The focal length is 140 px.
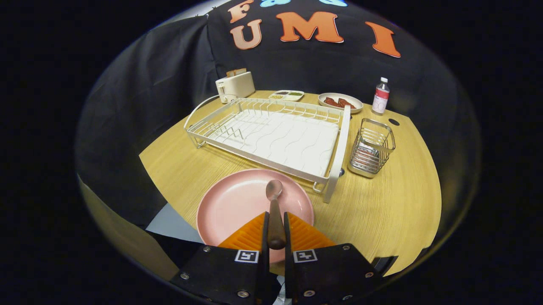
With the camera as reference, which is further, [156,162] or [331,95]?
[331,95]

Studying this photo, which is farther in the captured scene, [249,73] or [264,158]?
[249,73]

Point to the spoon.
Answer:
[275, 212]

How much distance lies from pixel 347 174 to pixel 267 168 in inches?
6.52

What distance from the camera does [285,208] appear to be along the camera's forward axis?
21.8 centimetres

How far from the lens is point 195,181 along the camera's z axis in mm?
279

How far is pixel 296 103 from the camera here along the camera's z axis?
1.199 ft

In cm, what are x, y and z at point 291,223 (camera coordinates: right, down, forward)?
(1.6, 7.2, 12.0)

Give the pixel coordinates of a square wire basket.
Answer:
(372,147)

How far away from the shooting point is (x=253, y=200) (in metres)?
0.23

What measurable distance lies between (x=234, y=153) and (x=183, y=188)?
16.0 centimetres

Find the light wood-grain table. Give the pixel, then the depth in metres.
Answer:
(382, 208), 0.180 metres

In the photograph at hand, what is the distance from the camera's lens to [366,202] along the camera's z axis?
0.20 m

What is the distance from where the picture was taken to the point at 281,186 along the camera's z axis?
0.763 ft

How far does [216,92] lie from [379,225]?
1289 millimetres

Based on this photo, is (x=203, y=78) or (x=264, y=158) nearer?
(x=264, y=158)

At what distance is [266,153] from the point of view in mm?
314

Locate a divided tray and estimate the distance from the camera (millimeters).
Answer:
(288,95), 596 millimeters

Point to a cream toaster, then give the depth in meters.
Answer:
(234, 86), 0.552 meters

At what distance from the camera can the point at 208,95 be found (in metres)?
0.93

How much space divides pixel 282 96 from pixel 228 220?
2.005 ft

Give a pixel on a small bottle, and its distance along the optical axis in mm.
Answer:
(381, 95), 369 mm

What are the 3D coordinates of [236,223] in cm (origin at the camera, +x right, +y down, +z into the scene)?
(-6.6, 12.8, 20.6)
